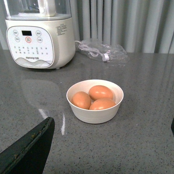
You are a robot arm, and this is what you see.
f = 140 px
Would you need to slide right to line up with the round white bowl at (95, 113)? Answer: No
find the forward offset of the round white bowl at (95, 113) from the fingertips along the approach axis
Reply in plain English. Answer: 0.129 meters in the pointing direction.
